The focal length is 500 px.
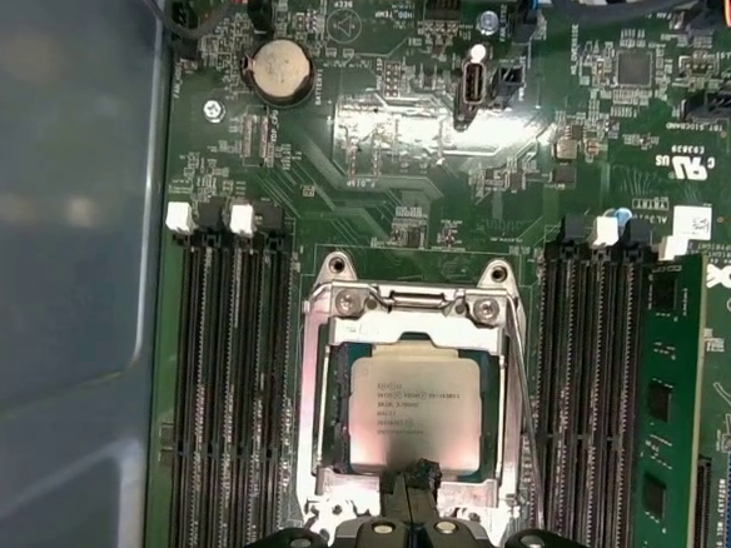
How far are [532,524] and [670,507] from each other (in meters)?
0.045

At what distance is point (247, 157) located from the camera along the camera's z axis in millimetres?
178

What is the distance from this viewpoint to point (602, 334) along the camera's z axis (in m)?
0.166

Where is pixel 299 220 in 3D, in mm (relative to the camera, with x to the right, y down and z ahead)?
(-23, -19, 176)

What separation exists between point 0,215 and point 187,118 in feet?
0.277

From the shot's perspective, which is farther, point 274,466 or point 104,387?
point 274,466

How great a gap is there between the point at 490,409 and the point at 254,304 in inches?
3.48

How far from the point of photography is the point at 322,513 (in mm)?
168

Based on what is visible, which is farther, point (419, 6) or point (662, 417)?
point (419, 6)

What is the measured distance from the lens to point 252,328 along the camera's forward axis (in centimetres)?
17.2

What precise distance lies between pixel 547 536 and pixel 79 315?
0.131m

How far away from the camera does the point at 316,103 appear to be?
177mm

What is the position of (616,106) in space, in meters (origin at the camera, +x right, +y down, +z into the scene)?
(0.088, -0.059, 0.173)

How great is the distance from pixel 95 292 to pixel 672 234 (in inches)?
7.43

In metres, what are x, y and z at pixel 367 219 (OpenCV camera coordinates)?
(0.001, -0.019, 0.175)

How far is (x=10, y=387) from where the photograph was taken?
0.368 feet

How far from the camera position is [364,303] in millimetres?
168

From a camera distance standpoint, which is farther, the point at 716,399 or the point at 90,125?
the point at 716,399

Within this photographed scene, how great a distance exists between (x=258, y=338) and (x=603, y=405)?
121mm

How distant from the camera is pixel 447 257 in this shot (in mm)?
173

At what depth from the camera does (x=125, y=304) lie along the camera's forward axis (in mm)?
161
